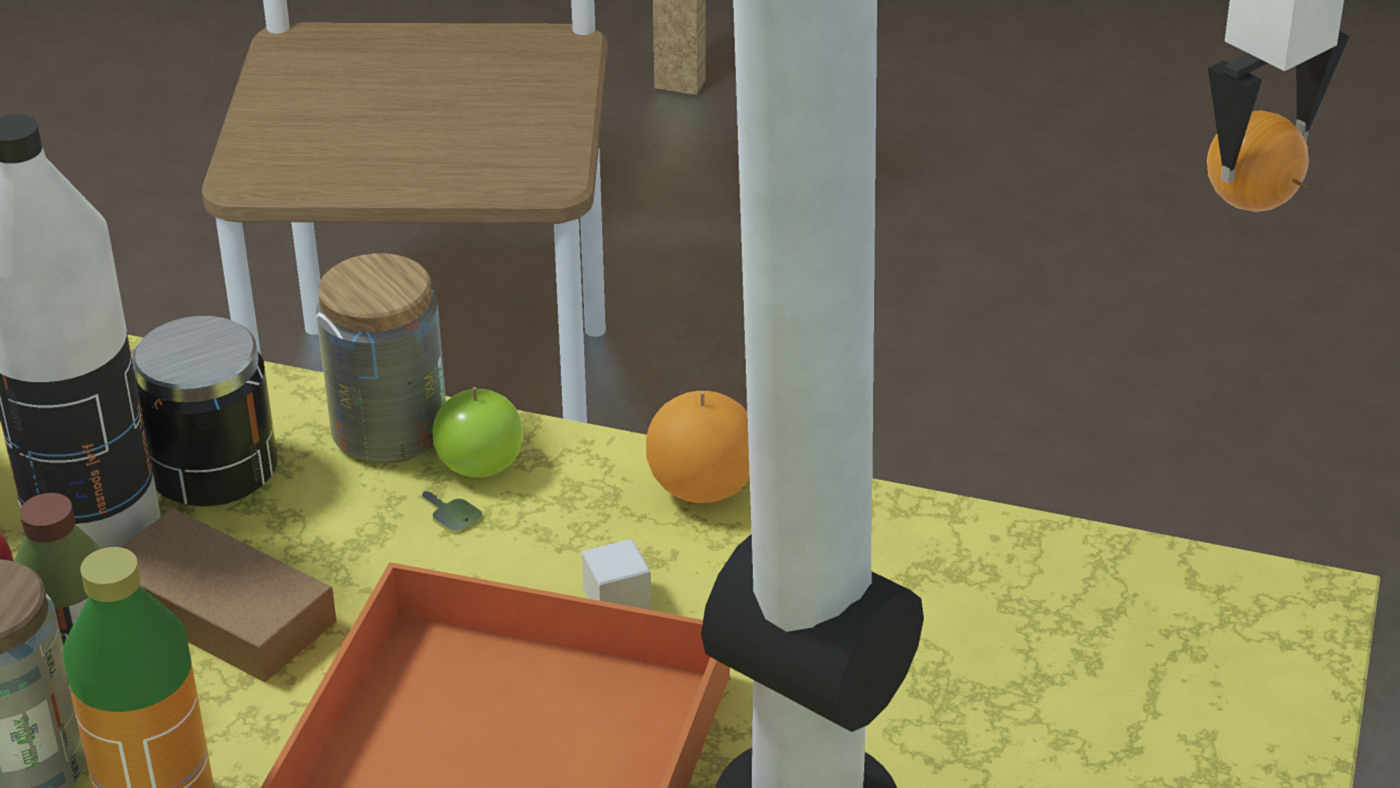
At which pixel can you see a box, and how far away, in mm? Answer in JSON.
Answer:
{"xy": [231, 594], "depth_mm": 1507}

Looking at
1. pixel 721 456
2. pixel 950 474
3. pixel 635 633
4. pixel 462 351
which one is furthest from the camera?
pixel 462 351

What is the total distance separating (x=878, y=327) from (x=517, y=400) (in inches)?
19.94

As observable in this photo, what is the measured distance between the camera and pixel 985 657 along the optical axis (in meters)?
1.504

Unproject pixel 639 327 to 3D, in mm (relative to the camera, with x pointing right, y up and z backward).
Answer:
(-82, 90, -3251)

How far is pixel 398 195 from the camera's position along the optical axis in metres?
2.665

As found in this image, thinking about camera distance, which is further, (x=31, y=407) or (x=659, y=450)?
(x=659, y=450)

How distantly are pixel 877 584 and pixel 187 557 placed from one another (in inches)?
20.01

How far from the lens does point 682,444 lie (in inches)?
62.26

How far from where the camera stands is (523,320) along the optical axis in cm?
326.5

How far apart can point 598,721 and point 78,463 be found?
1.223 ft

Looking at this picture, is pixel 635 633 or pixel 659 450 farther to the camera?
pixel 659 450

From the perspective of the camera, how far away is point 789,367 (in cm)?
113.0

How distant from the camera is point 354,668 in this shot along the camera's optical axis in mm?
1469

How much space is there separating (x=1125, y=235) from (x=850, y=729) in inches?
89.15

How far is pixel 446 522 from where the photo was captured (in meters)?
1.605

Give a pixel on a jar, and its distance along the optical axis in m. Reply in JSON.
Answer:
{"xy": [380, 356], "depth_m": 1.599}

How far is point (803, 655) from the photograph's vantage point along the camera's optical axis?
1239mm

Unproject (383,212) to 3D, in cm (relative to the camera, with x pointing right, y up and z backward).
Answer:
(-35.2, 20.2, -265.9)
